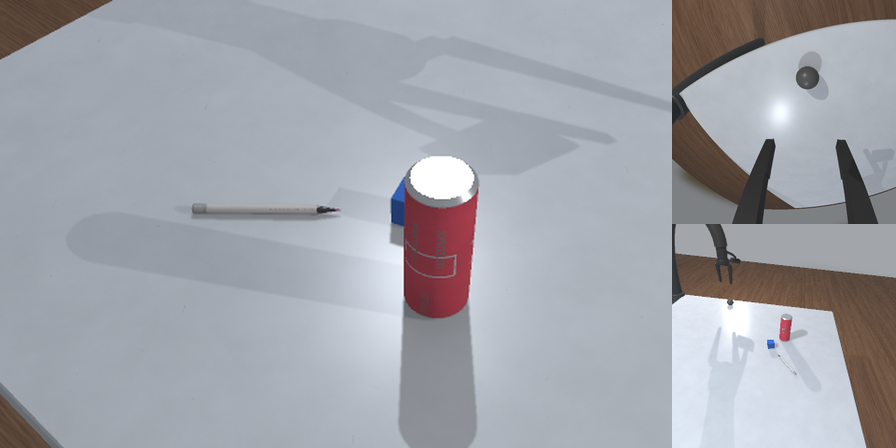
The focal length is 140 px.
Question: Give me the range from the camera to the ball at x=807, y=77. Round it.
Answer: Roughly 21 cm.

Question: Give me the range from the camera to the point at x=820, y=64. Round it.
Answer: Roughly 23 cm.

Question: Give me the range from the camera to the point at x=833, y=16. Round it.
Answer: Roughly 85 cm.

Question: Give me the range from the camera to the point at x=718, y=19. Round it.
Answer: Roughly 95 cm.

